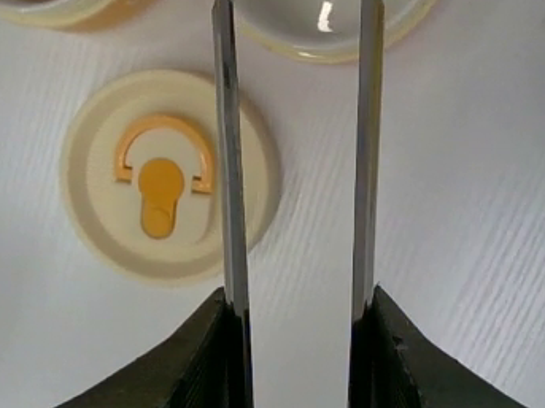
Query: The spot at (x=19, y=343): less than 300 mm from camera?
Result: No
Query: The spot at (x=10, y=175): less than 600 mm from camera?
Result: Yes
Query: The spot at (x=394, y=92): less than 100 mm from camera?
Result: No
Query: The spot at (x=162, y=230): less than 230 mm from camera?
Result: No
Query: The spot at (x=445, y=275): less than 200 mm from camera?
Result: No
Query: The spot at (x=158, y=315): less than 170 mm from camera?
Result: No
